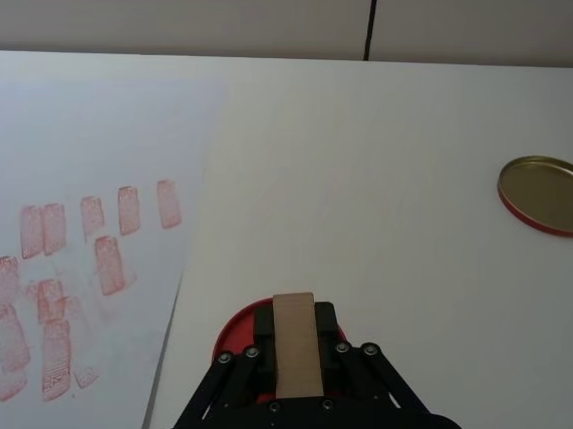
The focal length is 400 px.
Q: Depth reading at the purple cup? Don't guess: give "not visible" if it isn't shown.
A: not visible
Q: Depth reading at the point at (434, 217)?
A: 254 millimeters
Q: How far does the camera sit from the gold lid? Don't guess: give "not visible" if it isn't shown.
A: 263 millimeters
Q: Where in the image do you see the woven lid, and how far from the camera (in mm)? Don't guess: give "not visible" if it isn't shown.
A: not visible
